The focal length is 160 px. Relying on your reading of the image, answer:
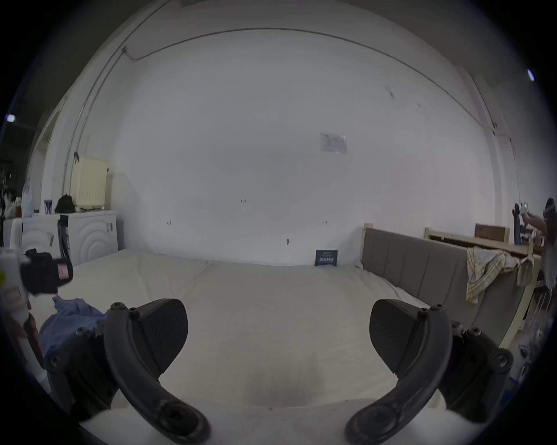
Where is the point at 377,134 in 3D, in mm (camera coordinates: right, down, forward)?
(899, -799, 1182)

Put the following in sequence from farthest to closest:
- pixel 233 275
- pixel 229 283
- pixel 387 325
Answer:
1. pixel 233 275
2. pixel 229 283
3. pixel 387 325

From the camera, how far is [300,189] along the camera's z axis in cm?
119.4

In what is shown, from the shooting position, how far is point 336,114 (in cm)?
115.7

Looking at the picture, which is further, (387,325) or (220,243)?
(220,243)

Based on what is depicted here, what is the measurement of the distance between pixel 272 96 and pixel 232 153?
2.010 ft

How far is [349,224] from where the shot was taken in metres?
1.223

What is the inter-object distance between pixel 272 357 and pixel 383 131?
177.9 cm

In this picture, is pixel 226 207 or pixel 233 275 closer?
pixel 233 275

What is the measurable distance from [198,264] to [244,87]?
149.2 cm

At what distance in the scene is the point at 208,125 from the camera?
3.705ft

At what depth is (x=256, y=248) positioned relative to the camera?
3.957 feet

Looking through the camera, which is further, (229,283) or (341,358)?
(229,283)

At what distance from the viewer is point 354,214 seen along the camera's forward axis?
122.0 cm

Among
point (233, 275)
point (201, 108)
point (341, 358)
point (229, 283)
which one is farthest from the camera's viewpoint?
point (201, 108)

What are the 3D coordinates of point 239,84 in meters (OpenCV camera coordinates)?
(-0.350, -1.234, 1.102)

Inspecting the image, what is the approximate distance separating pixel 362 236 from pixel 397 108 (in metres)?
1.458

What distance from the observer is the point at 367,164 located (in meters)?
1.198

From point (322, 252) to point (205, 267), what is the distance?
850 mm

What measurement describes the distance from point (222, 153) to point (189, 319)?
1120 millimetres

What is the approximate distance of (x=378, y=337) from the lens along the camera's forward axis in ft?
0.225

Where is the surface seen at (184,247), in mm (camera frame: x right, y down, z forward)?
(-763, 198, 1185)

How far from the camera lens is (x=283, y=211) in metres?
1.199
